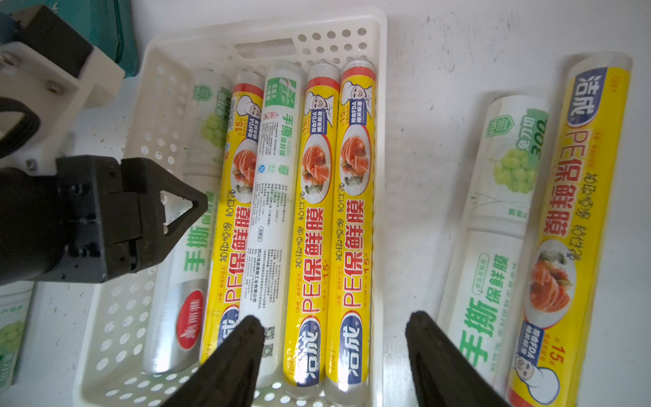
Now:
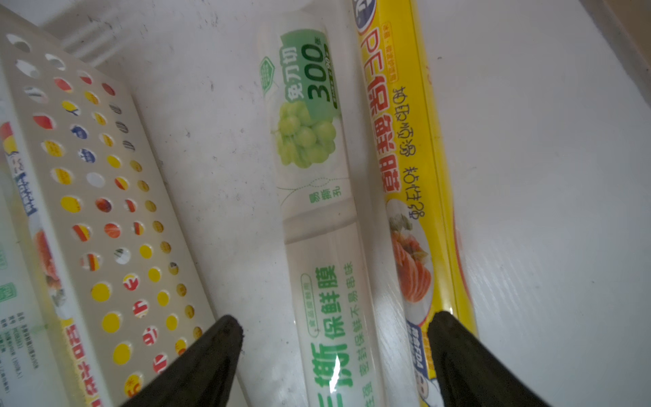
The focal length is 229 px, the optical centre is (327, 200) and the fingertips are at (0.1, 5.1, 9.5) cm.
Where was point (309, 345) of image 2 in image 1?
[468, 297]
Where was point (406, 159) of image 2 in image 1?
[579, 219]
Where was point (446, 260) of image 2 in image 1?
[586, 296]
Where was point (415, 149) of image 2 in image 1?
[590, 216]
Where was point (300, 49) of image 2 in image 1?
[536, 121]
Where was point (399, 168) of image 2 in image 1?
[570, 222]
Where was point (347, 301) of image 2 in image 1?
[507, 285]
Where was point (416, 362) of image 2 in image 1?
[525, 352]
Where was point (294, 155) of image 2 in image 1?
[507, 181]
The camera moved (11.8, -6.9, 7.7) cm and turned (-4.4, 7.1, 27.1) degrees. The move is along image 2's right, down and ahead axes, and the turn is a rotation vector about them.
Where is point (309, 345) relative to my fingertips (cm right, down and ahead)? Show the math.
Match in image 1: (468, 297)
Lens distortion: small
With the camera's turn undone = (468, 297) rotated by (4.4, -7.1, -27.1) degrees = (452, 210)
Disparity in x = 452 - 309 = 143 px
Pixels from centre = 452 - 327 = 125 px
Depth = (focal length * move right - pixels from centre * move ahead) / disparity = (229 * 11.8 - 125 * 7.7) / 143 = (2702.2 - 962.5) / 143 = 1739.7 / 143 = 12.2 cm
Right of the camera: about -0.9 cm
Down from the camera: about 7.2 cm
Offset = (right, down, depth) - fingertips = (-0.9, 7.2, 12.2) - (0.1, 5.1, 9.5) = (-1.0, 2.1, 2.7) cm
If I closed now, would that point be between the fingertips? no
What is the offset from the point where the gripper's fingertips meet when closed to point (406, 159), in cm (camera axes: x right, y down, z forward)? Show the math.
Match in image 1: (579, 219)
Lens distortion: small
With the camera's turn undone = (579, 219) rotated by (4.4, -7.1, -27.1) degrees = (507, 102)
Disparity in x = 507 - 406 = 101 px
Pixels from centre = 507 - 327 = 180 px
Depth = (focal length * move right - pixels from centre * move ahead) / disparity = (229 * 11.8 - 180 * 7.7) / 101 = (2702.2 - 1386) / 101 = 1316.2 / 101 = 13.0 cm
Right of the camera = (x - centre x) * depth / focal length = (406 - 327) * 13.0 / 229 = 4.5 cm
Down from the camera = (y - centre y) * depth / focal length = (159 - 200) * 13.0 / 229 = -2.3 cm
Offset = (right, down, depth) - fingertips = (4.5, -2.3, 13.0) - (0.1, 5.1, 9.5) = (4.4, -7.4, 3.5) cm
If I closed now, would that point be between the fingertips? no
